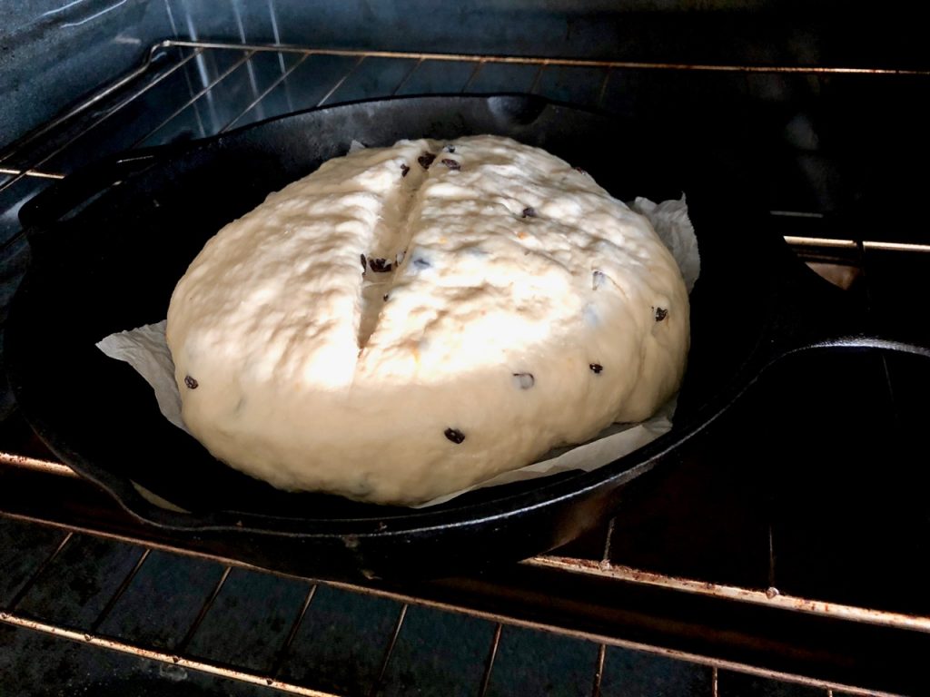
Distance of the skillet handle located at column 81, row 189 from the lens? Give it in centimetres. 47.1 centimetres
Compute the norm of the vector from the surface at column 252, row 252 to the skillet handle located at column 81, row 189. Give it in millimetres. 85 millimetres
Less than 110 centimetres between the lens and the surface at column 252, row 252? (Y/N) Y
